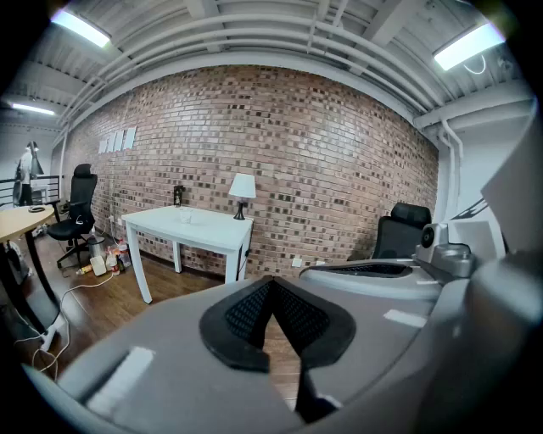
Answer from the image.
**Question:** Please tell me the depth of point x=174, y=160 as seen from the camera. Measure in metres. Format: JSON
**Answer:** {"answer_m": 1.06}

**Question:** how far away is point x=268, y=197 from the camera in this shot
Measure in metres. Format: JSON
**Answer:** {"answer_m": 1.15}

**Question:** Point x=275, y=247: less than 0.9 m from camera? Format: JSON
**Answer:** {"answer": false}

**Question:** how far away is point x=216, y=254 from the camera in this shot
Measure in metres. Format: JSON
**Answer:** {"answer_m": 1.26}

**Question:** distance camera point x=265, y=264
Measure in metres. Format: JSON
**Answer:** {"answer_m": 1.26}

